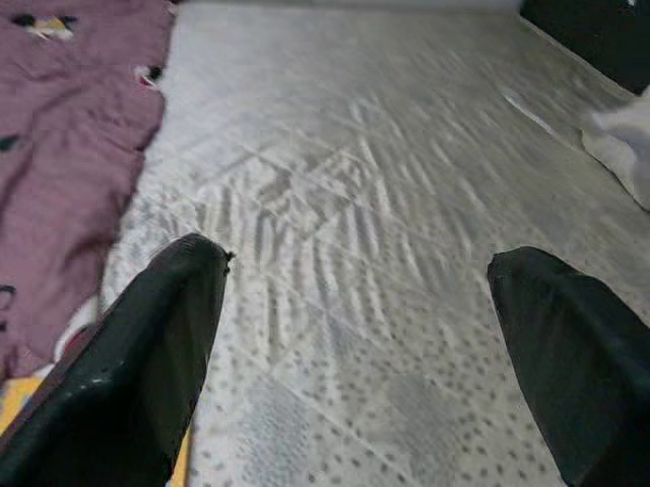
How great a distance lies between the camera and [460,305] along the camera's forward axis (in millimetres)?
520

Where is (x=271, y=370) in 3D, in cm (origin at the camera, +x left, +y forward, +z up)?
(5.7, 43.8, -13.7)

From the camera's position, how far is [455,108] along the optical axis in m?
0.901

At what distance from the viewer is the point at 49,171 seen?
23.59 inches

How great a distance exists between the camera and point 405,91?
3.054 feet

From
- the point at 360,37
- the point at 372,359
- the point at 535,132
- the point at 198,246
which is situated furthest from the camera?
the point at 360,37

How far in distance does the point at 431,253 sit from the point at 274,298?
22.9 centimetres

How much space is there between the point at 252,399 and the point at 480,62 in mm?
1052

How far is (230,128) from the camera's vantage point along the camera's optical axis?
0.760 m

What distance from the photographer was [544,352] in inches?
3.18

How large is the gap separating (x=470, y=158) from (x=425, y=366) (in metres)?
0.453

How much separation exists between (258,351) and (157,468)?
0.396m

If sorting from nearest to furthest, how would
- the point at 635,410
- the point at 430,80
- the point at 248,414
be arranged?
the point at 635,410, the point at 248,414, the point at 430,80

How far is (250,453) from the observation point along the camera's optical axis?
38.2 centimetres

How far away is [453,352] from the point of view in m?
0.472

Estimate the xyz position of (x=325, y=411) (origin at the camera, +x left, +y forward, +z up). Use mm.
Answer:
(0, 414, -170)

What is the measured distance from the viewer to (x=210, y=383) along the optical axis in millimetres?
424

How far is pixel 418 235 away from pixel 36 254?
0.491 metres

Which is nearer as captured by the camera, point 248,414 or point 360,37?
point 248,414

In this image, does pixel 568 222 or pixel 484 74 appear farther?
pixel 484 74

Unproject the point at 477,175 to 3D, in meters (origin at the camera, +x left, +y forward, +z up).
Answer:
(-0.269, 0.730, 0.118)

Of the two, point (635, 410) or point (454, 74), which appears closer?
point (635, 410)

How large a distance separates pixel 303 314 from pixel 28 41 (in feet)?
2.879
